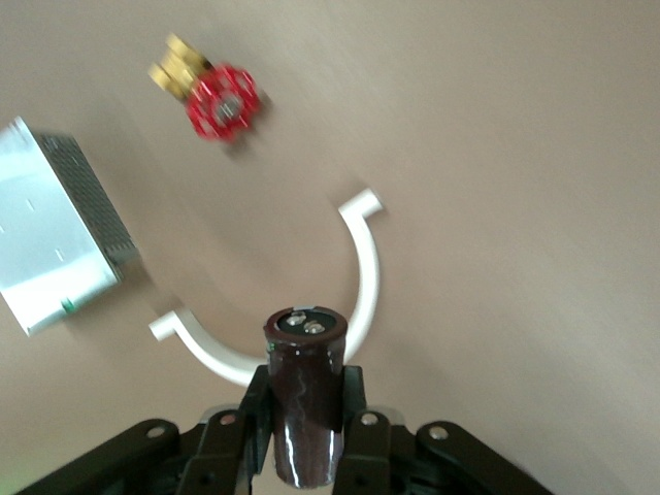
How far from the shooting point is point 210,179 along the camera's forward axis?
0.302m

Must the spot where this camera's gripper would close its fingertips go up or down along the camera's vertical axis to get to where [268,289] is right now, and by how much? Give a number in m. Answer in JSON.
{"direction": "up", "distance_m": 0.034}

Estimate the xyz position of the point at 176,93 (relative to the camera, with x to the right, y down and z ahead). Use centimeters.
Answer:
(-11.0, -11.1, 27.9)

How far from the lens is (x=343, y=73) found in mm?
274

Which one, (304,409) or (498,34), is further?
(498,34)

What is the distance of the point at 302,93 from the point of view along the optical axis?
28.1cm

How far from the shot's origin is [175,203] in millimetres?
310

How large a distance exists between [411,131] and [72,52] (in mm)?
267

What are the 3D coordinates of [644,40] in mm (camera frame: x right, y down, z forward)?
(188, -128, 241)

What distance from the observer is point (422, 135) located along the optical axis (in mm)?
272

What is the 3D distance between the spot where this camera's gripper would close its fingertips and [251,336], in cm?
16.2

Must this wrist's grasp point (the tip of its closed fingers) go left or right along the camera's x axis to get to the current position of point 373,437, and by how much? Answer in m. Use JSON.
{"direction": "right", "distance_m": 0.021}

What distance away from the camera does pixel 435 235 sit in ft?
0.919

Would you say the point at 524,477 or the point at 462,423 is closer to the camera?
the point at 524,477

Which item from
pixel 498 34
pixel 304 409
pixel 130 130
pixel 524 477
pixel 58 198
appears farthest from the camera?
pixel 130 130

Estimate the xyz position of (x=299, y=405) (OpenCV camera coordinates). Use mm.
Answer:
(-12, 53, 137)

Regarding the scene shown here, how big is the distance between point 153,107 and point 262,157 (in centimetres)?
9.5

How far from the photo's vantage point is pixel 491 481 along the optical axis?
3.57 inches

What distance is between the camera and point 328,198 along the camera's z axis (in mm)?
289

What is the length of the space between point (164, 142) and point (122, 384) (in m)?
0.210

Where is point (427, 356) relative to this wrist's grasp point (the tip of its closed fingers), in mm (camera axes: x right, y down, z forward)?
(80, 15, 130)

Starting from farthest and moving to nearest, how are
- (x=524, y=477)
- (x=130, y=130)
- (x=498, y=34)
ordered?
(x=130, y=130), (x=498, y=34), (x=524, y=477)

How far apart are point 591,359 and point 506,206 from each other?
122 mm

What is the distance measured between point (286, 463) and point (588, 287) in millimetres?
232

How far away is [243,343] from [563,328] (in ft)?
0.774

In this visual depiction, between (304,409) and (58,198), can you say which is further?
(58,198)

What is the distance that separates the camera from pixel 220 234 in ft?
1.009
